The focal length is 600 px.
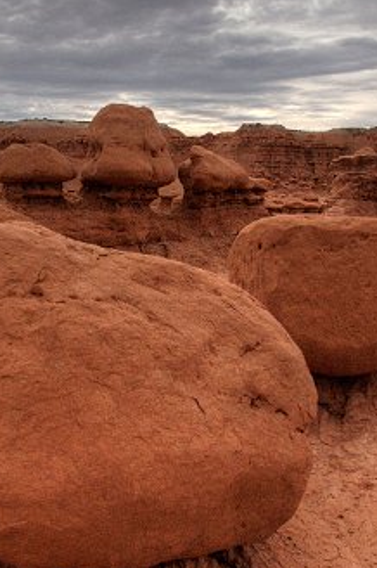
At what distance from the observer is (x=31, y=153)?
12.2m

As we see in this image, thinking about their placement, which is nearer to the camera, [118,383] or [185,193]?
[118,383]

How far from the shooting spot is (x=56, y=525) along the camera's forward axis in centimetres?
229

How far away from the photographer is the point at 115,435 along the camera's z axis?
237 centimetres

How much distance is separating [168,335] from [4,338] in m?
0.73

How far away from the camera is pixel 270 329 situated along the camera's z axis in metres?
3.19

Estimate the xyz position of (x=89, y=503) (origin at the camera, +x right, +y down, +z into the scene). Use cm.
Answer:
(-36, 78, 229)

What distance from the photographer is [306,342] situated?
4.39 meters

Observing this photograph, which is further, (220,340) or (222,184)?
(222,184)

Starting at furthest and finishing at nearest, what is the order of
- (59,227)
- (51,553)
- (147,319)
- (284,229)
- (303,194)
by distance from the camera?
(303,194) > (59,227) > (284,229) > (147,319) > (51,553)

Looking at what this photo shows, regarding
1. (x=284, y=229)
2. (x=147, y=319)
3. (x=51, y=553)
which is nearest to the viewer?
(x=51, y=553)

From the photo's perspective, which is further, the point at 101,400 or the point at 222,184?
the point at 222,184

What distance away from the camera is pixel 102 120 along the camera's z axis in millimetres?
11224

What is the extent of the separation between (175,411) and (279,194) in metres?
26.5

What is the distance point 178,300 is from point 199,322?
0.16 meters

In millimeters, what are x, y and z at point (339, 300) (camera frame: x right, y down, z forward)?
(1064, 102, 4392)

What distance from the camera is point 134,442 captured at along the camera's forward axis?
7.83ft

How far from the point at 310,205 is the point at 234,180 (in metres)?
7.58

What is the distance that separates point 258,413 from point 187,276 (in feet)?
2.63

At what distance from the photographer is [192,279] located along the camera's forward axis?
3225 millimetres

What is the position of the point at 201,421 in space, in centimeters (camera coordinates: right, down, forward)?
(5, 55, 258)

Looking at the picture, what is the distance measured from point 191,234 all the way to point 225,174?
1.48 meters

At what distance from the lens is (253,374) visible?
9.57ft
